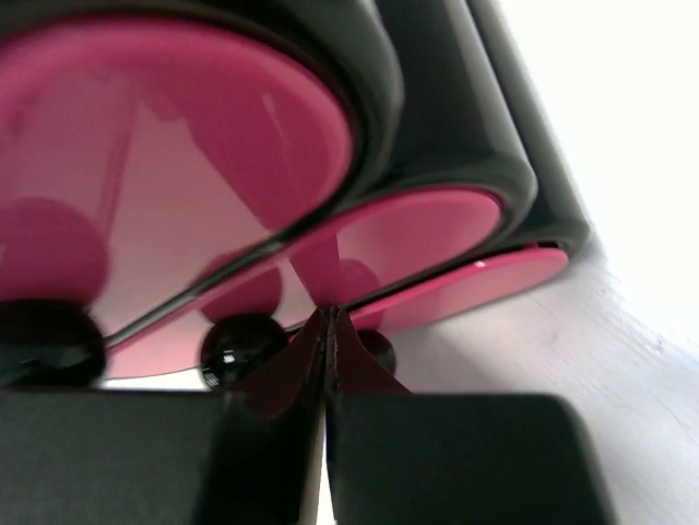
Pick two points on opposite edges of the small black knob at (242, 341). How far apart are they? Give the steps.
Physical size ~ 2.6 cm
Opposite edges: (200, 369), (274, 321)
Size in the image = sqrt((274 - 200)**2 + (369 - 321)**2) = 88 px
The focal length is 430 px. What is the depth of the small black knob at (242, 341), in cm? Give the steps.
Depth = focal length * physical size / size in the image = 430 * 2.6 / 88 = 12.7 cm
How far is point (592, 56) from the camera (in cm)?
16.9
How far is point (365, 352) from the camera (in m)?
0.10
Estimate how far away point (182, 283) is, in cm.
10.2
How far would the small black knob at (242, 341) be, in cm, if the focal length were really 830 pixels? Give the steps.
Depth = focal length * physical size / size in the image = 830 * 2.6 / 88 = 24.5 cm
